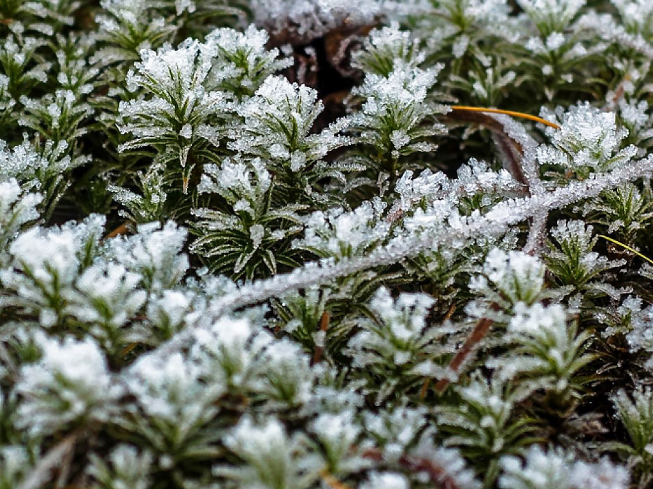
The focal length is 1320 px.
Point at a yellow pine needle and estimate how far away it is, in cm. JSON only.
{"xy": [510, 114], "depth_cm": 16.8}
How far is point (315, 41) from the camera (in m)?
0.177
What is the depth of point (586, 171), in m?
0.158
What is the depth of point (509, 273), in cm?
14.7
